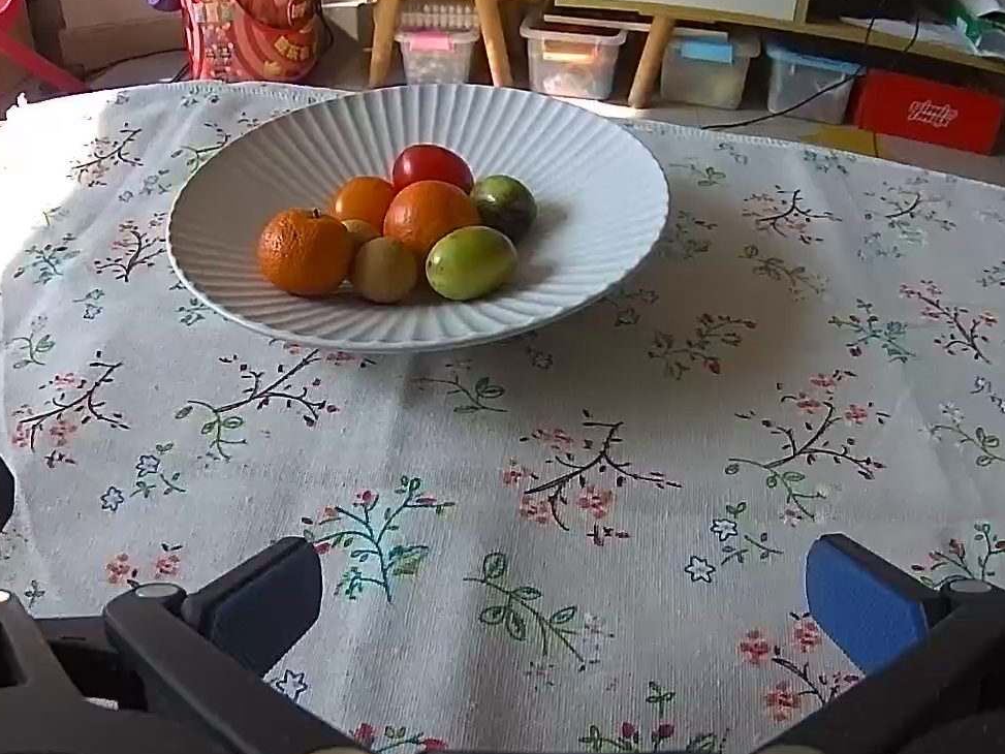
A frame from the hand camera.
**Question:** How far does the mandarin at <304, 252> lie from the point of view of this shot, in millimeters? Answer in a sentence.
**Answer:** From where the picture was taken, the mandarin at <304, 252> is about 263 millimeters away.

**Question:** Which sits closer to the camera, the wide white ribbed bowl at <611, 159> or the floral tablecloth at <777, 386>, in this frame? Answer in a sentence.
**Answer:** Of the wide white ribbed bowl at <611, 159> and the floral tablecloth at <777, 386>, nearest the camera position is the floral tablecloth.

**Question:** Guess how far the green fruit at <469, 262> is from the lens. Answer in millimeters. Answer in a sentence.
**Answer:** Looking through the camera, the green fruit at <469, 262> is about 272 millimeters away.

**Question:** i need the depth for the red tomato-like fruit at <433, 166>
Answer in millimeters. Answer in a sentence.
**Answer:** The depth of the red tomato-like fruit at <433, 166> is 320 millimeters.

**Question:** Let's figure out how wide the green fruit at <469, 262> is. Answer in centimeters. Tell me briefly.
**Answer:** The green fruit at <469, 262> has a width of 3.4 centimeters.

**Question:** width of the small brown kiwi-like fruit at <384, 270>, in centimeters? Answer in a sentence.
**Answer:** The small brown kiwi-like fruit at <384, 270> is roughly 2.5 centimeters across.

